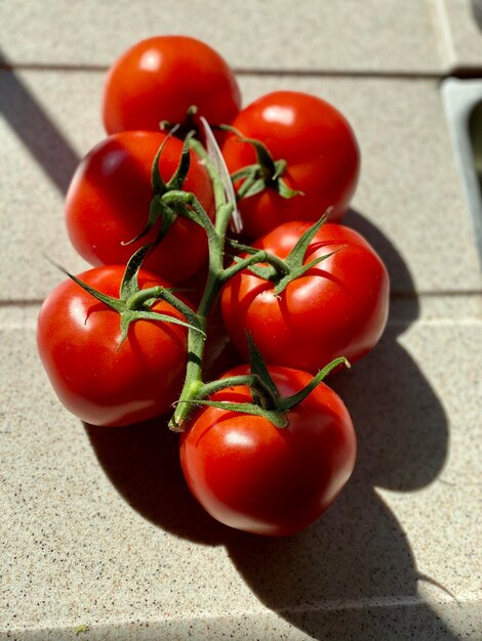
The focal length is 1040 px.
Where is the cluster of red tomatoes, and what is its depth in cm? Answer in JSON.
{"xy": [259, 302], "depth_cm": 43.2}
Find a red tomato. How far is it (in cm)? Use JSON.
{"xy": [269, 458], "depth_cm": 39.3}
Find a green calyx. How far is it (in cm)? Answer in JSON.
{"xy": [260, 390], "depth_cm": 39.1}
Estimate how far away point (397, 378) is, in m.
0.51
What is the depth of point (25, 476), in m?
0.45
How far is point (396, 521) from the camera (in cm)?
46.5
